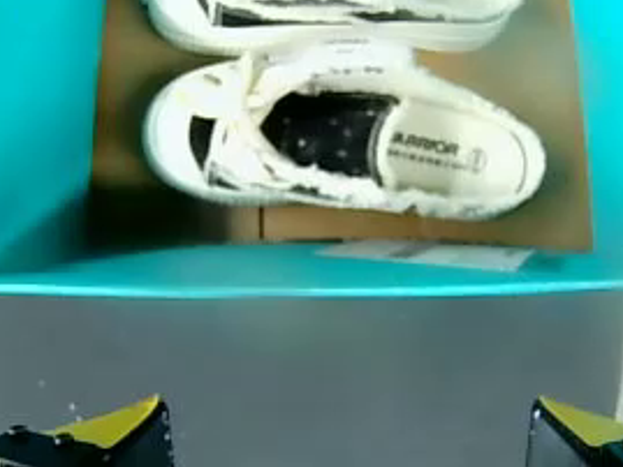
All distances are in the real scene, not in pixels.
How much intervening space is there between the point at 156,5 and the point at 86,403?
31.7 cm

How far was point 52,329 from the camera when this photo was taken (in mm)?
368

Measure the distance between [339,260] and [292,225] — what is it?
0.333ft

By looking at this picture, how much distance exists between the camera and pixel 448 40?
31.8cm

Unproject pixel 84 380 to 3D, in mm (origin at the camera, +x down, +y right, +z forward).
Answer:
(121, -192, 366)

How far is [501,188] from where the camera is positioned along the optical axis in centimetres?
30.0

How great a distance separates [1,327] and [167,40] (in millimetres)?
287

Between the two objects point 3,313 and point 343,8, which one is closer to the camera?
point 343,8

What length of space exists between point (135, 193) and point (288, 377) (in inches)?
7.05

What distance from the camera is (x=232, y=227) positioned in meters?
0.35

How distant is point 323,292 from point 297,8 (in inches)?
7.42

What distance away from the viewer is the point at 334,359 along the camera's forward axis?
350 mm

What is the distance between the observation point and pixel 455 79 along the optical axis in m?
0.34

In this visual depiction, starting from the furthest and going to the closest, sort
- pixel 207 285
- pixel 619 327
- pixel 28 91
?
1. pixel 619 327
2. pixel 28 91
3. pixel 207 285

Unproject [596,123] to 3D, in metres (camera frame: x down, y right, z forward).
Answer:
(-0.082, 0.206, 0.308)

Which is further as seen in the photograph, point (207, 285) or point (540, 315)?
point (540, 315)

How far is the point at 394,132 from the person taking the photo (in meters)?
0.31

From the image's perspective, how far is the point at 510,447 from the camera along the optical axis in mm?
340

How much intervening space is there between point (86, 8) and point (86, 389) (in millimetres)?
306

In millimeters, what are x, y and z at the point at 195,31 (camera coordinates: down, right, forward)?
(-139, -82, 313)

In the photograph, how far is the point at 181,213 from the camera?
0.35 m

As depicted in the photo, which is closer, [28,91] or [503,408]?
[28,91]

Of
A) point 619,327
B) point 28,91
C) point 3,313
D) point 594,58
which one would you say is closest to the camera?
point 28,91
